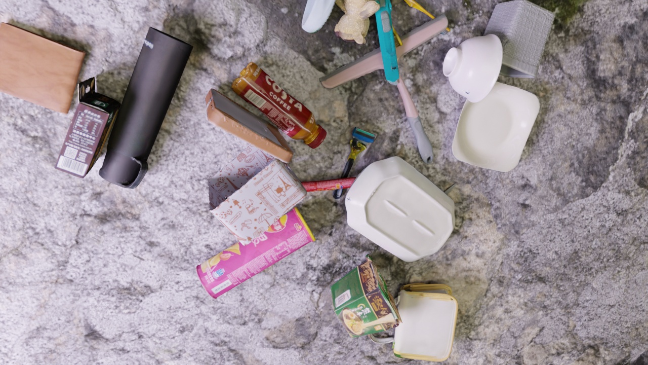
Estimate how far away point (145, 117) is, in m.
0.685
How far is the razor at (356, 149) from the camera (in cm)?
86.0
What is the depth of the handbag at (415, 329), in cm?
98.7
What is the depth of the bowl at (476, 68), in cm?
80.7
